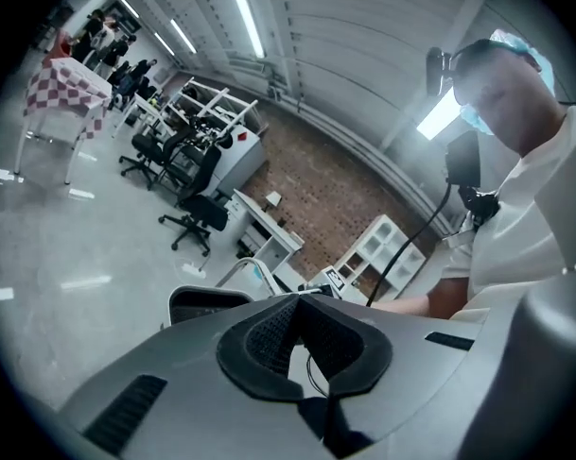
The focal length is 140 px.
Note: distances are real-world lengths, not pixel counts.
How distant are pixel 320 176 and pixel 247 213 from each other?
1.353 metres

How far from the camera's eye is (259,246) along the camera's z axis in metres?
2.340

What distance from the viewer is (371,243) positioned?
1847 millimetres

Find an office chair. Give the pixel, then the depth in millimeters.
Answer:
(199,215), 1244 millimeters

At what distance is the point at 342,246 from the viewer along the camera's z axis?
2.202m

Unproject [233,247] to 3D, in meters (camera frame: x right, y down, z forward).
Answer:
(-0.889, 0.278, 2.246)

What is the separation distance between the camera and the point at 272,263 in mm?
2240

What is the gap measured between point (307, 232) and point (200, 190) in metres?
1.652

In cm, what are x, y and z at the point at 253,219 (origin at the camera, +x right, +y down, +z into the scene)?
(-56.8, -17.2, 235.3)

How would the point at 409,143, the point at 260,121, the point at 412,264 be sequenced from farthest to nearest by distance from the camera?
the point at 260,121
the point at 412,264
the point at 409,143

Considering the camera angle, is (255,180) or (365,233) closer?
(365,233)

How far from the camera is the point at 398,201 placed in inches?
79.27

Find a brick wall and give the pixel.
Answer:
(321, 196)

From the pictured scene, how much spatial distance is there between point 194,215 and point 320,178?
6.363 feet

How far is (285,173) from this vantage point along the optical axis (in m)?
2.426

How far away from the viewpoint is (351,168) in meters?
2.191

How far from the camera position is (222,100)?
89.11 inches

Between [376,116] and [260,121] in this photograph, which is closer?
[376,116]

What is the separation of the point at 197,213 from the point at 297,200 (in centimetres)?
155.1
